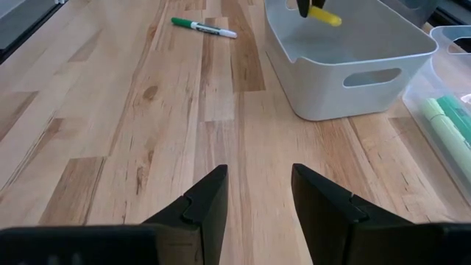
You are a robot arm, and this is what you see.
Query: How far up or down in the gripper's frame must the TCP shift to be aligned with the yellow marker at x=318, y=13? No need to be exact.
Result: The TCP, moving up or down in the gripper frame to center on the yellow marker at x=318, y=13, needs to go 0.09 meters up.
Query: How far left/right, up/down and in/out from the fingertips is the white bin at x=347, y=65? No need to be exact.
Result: 0.09 meters right, 0.04 meters up and 0.12 meters forward, gripper frame.
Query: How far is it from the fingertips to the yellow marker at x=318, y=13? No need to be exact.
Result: roughly 0.25 meters
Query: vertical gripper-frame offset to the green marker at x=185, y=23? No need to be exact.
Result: Moving 0.09 meters up aligns it.
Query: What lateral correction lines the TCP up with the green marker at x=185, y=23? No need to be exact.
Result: Close to 0.11 meters left.
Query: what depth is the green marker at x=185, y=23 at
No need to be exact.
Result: Depth: 0.43 meters.
